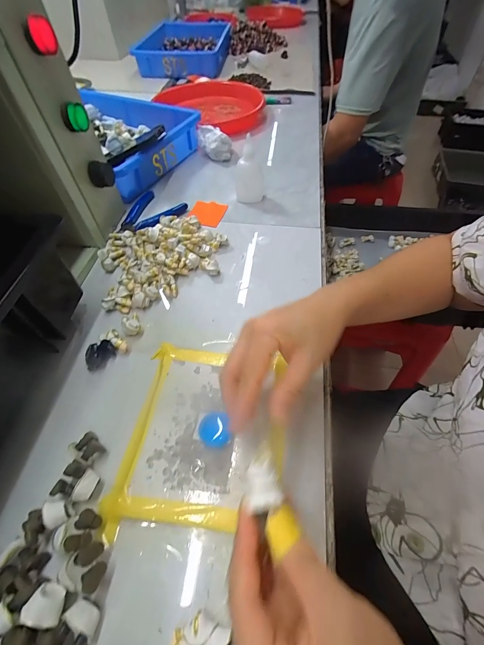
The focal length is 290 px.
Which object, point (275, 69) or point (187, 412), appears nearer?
point (187, 412)

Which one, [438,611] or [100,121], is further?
[100,121]

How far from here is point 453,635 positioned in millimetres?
207

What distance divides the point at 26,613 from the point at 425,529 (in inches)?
11.24

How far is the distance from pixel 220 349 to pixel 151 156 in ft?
1.241

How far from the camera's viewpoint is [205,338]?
32.9 cm

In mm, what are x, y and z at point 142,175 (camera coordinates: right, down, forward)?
(-165, -246, 493)

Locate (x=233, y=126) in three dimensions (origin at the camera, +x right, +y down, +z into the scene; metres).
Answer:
(-0.017, -0.426, 0.629)

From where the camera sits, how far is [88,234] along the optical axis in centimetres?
39.3

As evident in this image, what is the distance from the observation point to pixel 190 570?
21.2cm

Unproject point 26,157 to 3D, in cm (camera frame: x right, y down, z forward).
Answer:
(-23.3, -17.9, 32.7)

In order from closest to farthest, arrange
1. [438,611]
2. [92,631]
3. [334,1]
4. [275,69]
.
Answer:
[92,631] → [438,611] → [275,69] → [334,1]

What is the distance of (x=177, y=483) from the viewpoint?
0.793 feet

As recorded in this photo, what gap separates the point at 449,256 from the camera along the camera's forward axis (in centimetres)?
29.7

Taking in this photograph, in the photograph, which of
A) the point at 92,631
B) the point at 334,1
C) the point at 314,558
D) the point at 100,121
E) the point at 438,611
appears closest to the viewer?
the point at 314,558

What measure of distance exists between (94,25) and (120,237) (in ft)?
3.284

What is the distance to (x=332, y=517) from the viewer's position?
230 mm

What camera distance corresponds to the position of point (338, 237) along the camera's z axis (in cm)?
76.6

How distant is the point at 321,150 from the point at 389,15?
30.0 centimetres

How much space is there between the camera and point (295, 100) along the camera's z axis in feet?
2.429

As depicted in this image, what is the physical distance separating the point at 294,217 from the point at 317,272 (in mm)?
125

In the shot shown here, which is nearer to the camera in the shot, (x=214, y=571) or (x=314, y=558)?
(x=314, y=558)

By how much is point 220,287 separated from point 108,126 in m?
0.513
